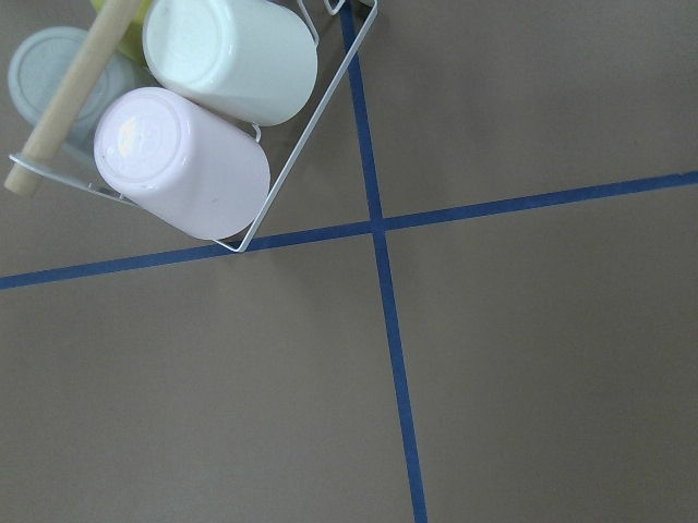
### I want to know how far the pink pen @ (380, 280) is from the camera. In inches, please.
This image doesn't seem to have a pink pen in it.

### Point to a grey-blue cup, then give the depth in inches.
(45, 65), 10.3in

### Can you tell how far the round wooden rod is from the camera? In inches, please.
Roughly 9.8in

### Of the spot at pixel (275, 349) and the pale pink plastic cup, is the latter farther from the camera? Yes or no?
No

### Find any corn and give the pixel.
This photo doesn't show any corn.

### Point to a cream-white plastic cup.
(230, 53)

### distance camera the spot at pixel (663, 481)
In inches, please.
Roughly 15.0in

